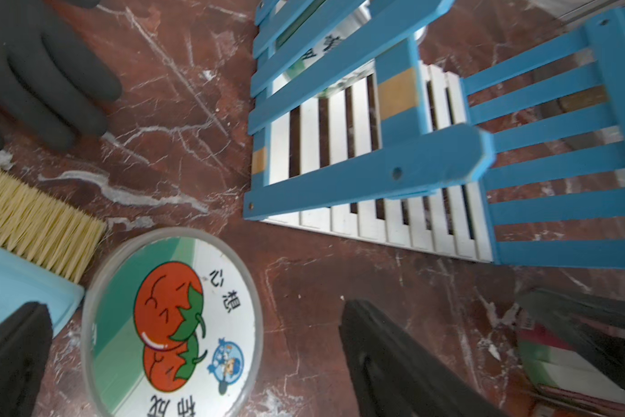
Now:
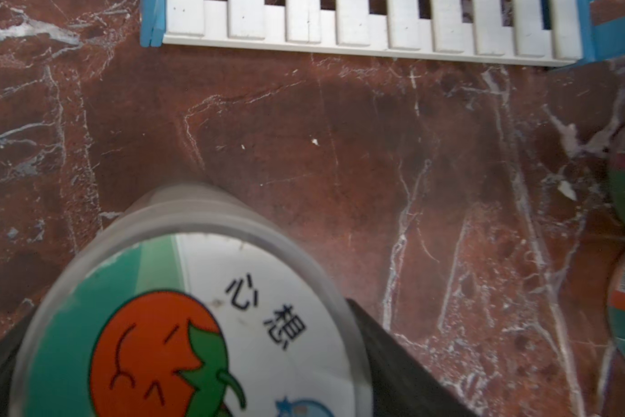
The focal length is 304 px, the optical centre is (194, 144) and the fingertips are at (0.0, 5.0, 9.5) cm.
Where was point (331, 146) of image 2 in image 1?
[351, 302]
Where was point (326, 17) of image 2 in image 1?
[353, 218]
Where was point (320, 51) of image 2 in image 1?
[346, 237]
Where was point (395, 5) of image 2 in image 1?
[390, 215]
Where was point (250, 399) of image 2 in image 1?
out of view
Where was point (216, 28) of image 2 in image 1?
[293, 219]
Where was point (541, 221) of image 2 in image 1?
[481, 374]
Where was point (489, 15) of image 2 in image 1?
[440, 226]
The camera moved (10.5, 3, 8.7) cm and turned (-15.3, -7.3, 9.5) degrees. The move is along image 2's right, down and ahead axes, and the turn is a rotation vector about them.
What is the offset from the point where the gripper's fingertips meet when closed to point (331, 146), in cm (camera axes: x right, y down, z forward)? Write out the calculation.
Same point in image 1: (351, 302)
Lens distortion: small
Corrected for the turn = (351, 302) rotated by (15.3, 7.3, -9.5) degrees = (405, 188)
Parallax in x = 405 − 331 = 74 px
Pixels from centre = 405 − 194 = 211 px
Depth = (focal length × move right − pixels from centre × move ahead) ÷ parallax = (304 × 10.5 − 211 × 8.7) ÷ 74 = (3192 − 1835.7) ÷ 74 = 1356.3 ÷ 74 = 18.3 cm
Right of the camera = (x − centre x) × depth ÷ focal length = (331 − 194) × 18.3 ÷ 304 = 8.2 cm
Down from the camera = (y − centre y) × depth ÷ focal length = (146 − 144) × 18.3 ÷ 304 = 0.1 cm
Offset = (right, down, depth) − fingertips = (8.2, 0.1, 18.3) − (0.0, 5.0, 9.5) = (8.2, -4.9, 8.8) cm
Between the fingers? no
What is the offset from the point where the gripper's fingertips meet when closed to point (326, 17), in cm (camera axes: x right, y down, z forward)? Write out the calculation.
Same point in image 1: (353, 218)
Lens distortion: small, but non-square pixels can throw off triangulation
Estimated depth ≈ 16.8 cm
Right of the camera ≈ 7.3 cm
Down from the camera ≈ -6.6 cm
Offset = (right, down, depth) − fingertips = (7.3, -6.6, 16.8) − (0.0, 5.0, 9.5) = (7.3, -11.6, 7.3) cm
Between the fingers? no
